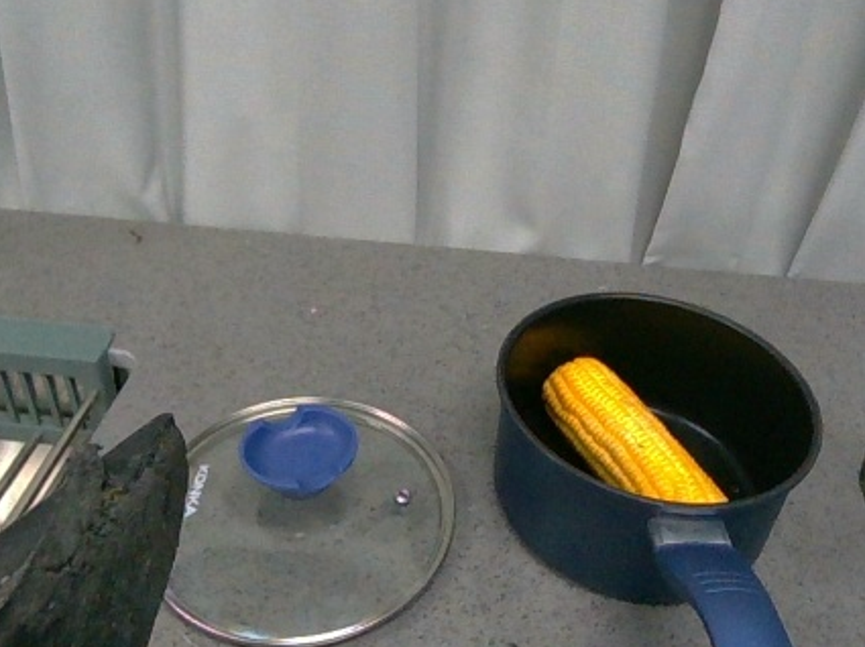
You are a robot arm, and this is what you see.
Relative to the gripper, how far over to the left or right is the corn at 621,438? 8.7cm right.
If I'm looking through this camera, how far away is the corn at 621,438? About 43.8cm.
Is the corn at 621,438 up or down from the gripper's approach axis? Down.
